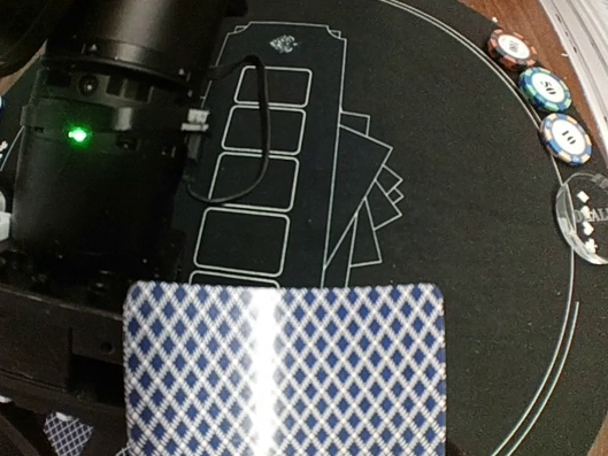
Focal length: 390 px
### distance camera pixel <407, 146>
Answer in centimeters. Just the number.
21.7

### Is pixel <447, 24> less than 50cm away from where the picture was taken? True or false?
True

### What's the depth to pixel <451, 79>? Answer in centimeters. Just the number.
23.9

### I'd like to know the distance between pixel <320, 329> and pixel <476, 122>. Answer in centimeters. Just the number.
20.9

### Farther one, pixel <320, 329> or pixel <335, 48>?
pixel <335, 48>

